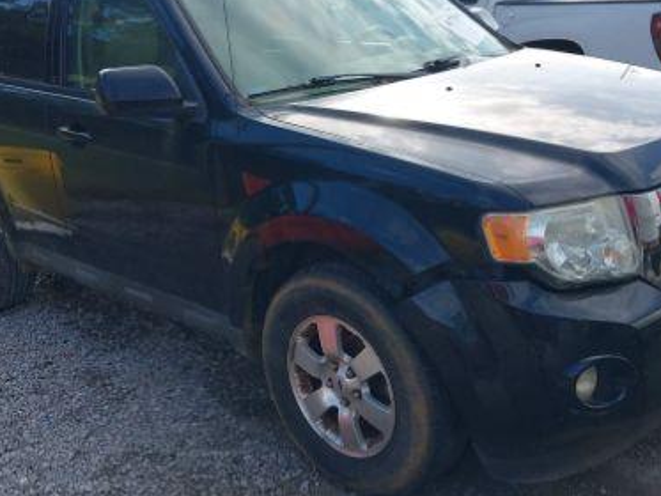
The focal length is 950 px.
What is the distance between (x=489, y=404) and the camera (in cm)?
284

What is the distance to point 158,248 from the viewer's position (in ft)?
13.1

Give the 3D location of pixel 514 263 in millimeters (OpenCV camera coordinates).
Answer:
(535, 43, 2774)

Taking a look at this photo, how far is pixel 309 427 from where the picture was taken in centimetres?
346

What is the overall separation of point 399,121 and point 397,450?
1109mm

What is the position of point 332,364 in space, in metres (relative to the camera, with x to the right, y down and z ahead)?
(0.01, 0.40, 3.31)

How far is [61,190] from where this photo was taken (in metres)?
4.43

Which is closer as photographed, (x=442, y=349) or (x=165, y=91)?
(x=442, y=349)

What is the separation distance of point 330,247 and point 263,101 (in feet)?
2.45

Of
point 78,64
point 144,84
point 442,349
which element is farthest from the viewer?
point 78,64

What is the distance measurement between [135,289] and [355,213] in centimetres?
155

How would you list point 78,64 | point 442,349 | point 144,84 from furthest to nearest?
point 78,64
point 144,84
point 442,349

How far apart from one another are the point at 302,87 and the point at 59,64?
1331 mm

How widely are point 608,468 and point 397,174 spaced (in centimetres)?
137

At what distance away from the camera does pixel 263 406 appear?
413cm

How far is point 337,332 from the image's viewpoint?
10.6 feet

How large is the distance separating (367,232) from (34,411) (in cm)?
212

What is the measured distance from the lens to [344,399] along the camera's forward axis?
3.30 meters

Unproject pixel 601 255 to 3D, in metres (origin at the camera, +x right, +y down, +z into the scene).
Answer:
(0.80, 0.02, 2.83)

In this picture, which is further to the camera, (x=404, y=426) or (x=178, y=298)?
(x=178, y=298)

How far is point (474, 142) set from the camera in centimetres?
307

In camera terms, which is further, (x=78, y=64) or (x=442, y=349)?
(x=78, y=64)

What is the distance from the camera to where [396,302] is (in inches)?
117
